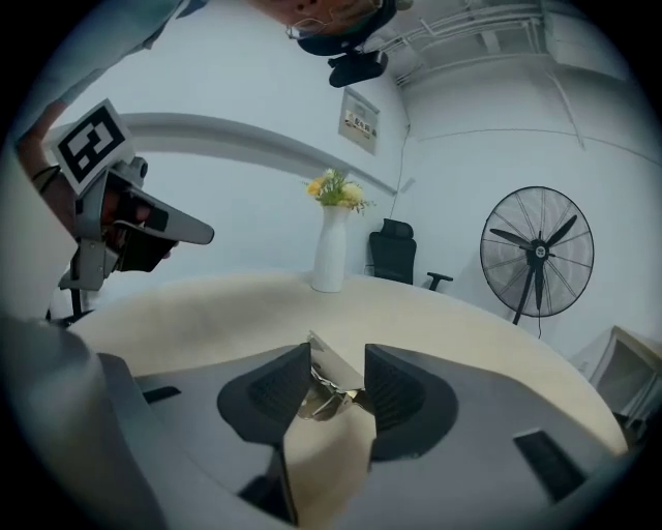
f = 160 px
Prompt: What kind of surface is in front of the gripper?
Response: A pale, rounded tabletop

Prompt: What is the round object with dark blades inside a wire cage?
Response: A fan

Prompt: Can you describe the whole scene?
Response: A gripper with two black fingers reaches over a pale, rounded table, with a small object between its fingers. A white vase of yellow and white flowers stands on the table, and a person at the left holds another gripper device with a black-and-white marker on it. Behind them are white walls, a black office chair, a framed picture and a large black fan.

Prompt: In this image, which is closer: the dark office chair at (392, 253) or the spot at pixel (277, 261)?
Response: Between the dark office chair at (392, 253) and the spot at pixel (277, 261), the lens is nearest to the spot at pixel (277, 261).

